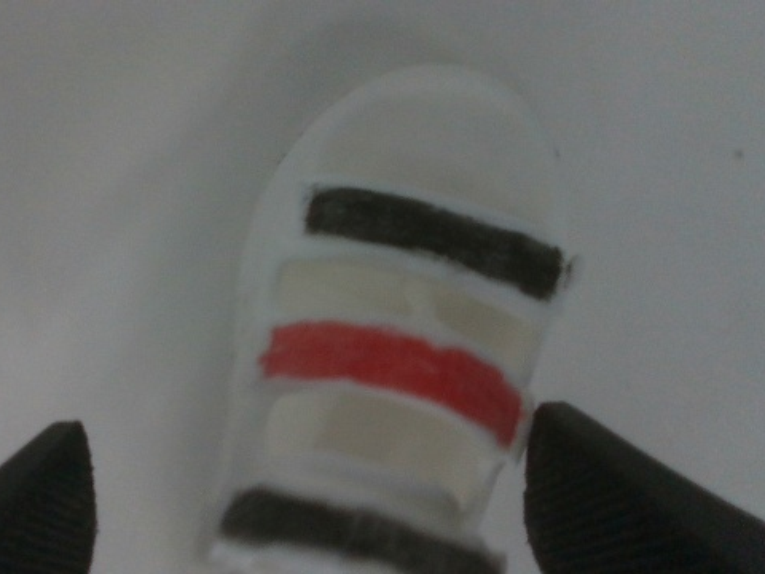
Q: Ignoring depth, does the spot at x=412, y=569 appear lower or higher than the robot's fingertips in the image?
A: lower
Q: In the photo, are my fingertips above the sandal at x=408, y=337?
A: no
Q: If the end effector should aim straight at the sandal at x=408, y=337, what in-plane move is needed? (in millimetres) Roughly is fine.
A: 11 right / 30 up
